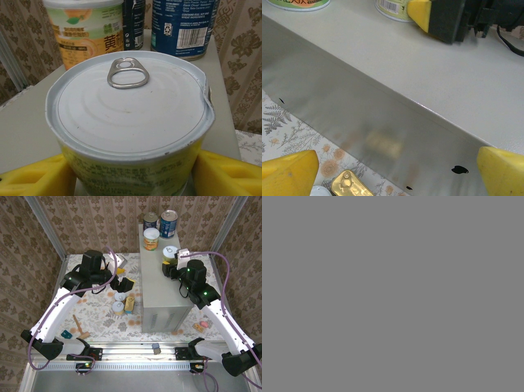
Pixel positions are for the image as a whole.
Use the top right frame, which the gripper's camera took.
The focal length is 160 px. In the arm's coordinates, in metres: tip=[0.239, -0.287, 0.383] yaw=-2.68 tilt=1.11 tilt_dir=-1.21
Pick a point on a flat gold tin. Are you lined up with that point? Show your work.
Flat gold tin: at (349, 186)
Going straight down, the gripper lands at: (392, 164)
Gap right in the picture ≈ -0.047 m
Gap up in the picture ≈ 0.028 m, after correcting for the viewing angle (in raw pixels, the point is below the landing spot)
Picture right, in the arm's axes = (cos(yaw), sin(yaw)) = (cos(-2.68), sin(-2.68)) = (-0.895, -0.445)
Picture up, in the arm's axes = (-sin(yaw), cos(yaw)) = (0.445, -0.895)
Move = gap right × picture right + gap up × picture up = -0.047 × (-0.895, -0.445) + 0.028 × (0.445, -0.895) = (0.055, -0.004) m
New position = tip + move = (0.239, -0.287) + (0.055, -0.004) = (0.294, -0.291) m
Distance to move = √(0.055² + (-0.004)²) = 0.055 m
Lined up (within 0.02 m)? 0.055 ≥ 0.02, so no
